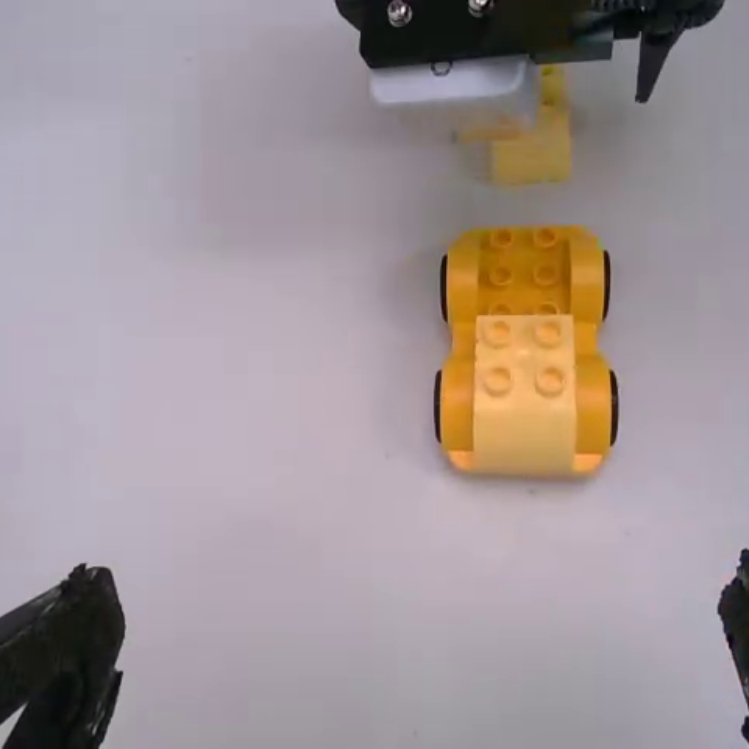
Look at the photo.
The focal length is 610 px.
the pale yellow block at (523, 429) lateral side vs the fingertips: Right
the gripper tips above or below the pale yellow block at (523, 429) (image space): Below
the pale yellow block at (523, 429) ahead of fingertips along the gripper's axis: 10 centimeters
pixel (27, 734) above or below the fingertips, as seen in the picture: Below
